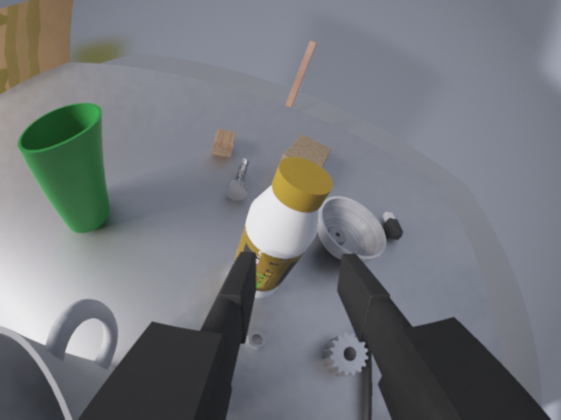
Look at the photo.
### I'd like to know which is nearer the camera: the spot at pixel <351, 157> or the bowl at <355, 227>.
bowl at <355, 227>

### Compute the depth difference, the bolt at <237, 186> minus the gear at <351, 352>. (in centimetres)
7.5

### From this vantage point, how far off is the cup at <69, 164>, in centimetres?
10.1

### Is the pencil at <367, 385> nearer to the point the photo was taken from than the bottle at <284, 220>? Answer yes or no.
No.

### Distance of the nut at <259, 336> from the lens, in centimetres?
15.1

